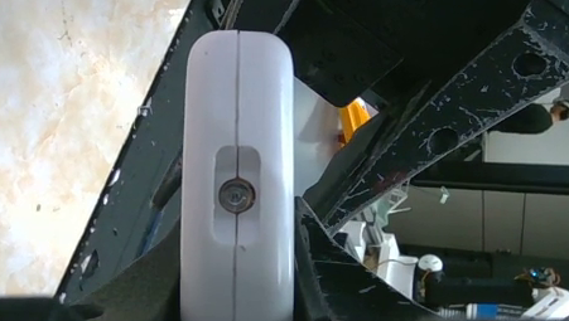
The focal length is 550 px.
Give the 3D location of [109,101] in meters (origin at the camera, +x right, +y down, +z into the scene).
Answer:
(-0.124, -0.042, 0.377)

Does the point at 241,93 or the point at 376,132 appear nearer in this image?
the point at 241,93

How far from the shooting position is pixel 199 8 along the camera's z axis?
1.596 feet

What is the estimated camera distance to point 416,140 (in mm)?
167

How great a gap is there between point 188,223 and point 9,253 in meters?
0.268

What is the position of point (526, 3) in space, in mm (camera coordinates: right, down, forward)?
(65, -42, 148)

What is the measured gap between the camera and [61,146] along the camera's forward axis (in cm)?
33.5

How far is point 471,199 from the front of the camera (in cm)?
428.8

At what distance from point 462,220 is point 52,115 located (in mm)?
4413

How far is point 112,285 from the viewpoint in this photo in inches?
3.44

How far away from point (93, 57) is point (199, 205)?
31.3 centimetres

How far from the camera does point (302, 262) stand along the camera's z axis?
101mm

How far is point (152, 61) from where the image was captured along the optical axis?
0.422 m

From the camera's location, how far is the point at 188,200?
8.0cm

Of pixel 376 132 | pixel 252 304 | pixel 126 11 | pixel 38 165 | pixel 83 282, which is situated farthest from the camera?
pixel 126 11

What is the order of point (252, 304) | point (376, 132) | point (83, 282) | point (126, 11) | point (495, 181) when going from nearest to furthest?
point (252, 304), point (376, 132), point (83, 282), point (126, 11), point (495, 181)

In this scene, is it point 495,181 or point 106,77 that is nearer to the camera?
point 106,77

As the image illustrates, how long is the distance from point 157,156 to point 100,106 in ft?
0.253

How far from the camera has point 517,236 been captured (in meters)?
4.235

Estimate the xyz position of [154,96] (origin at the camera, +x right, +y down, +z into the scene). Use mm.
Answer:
(-103, -51, 425)

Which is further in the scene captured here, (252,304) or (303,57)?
(303,57)

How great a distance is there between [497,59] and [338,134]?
29.41 inches

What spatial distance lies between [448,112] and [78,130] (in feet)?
0.859
